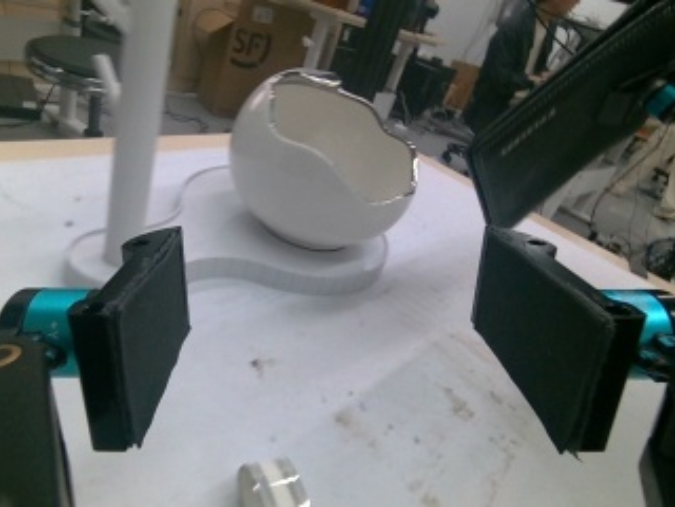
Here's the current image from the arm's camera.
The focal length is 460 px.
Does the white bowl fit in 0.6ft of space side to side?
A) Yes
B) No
A) Yes
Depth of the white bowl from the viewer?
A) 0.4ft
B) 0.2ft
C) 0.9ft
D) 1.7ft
C) 0.9ft
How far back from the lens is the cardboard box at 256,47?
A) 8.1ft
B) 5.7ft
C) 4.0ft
A) 8.1ft
